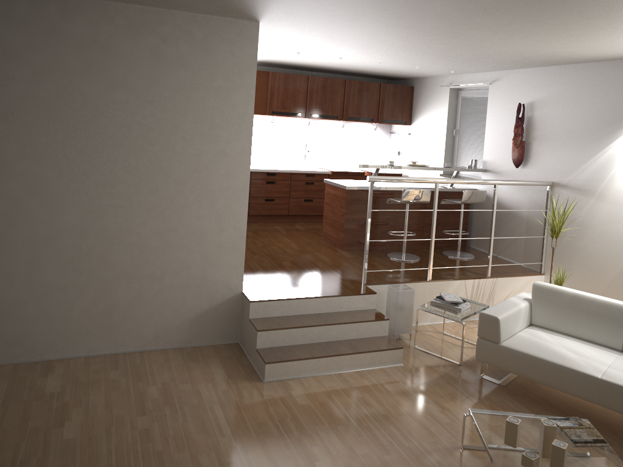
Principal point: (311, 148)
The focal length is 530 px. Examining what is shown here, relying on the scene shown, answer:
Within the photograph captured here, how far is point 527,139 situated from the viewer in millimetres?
6343

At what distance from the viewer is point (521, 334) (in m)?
4.26

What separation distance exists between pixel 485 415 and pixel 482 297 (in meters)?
2.54

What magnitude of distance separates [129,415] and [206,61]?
2.66 metres

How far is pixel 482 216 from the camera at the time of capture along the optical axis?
6998 millimetres

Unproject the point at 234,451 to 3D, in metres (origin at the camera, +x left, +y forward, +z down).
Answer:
(0.46, 3.15, 1.79)

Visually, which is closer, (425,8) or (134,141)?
(425,8)

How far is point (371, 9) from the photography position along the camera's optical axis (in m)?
3.77

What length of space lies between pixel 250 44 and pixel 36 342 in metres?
2.89

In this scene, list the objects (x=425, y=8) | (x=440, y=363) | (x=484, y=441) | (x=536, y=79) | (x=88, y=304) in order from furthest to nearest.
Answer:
(x=536, y=79)
(x=440, y=363)
(x=88, y=304)
(x=425, y=8)
(x=484, y=441)

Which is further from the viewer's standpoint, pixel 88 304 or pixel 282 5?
pixel 88 304

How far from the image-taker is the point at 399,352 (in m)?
4.45

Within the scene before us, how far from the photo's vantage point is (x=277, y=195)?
25.9ft

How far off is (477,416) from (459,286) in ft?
7.79

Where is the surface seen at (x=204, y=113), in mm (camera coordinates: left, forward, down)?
(892, 4449, -292)

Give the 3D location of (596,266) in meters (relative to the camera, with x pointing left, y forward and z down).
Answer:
(-2.89, 5.40, 1.19)

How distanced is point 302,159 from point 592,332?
16.5ft

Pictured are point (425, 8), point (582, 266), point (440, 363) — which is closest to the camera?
point (425, 8)

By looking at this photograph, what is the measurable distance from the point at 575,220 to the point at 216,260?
378cm

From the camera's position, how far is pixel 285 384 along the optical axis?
157 inches

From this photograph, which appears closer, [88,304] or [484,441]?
[484,441]

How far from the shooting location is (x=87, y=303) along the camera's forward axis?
13.8ft

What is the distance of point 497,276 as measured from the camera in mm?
5755
